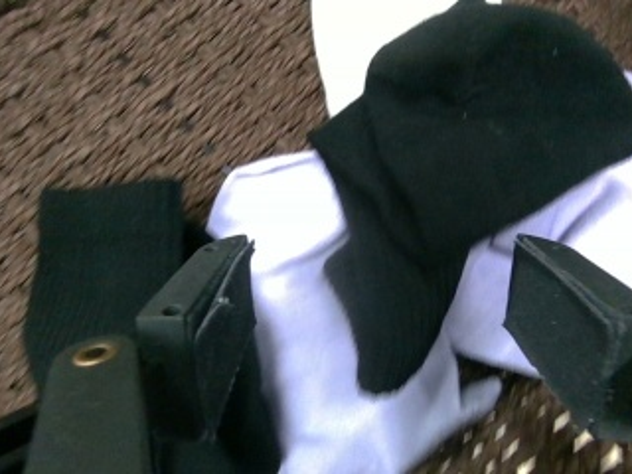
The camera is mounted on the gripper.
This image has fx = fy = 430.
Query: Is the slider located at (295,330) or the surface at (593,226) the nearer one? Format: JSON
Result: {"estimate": null}
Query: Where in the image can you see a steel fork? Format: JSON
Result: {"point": null}
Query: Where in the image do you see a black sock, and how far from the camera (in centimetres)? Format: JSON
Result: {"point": [474, 158], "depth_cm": 12.7}
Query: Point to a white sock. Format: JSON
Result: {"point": [316, 395]}
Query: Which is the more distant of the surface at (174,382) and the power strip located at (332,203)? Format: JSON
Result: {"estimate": null}
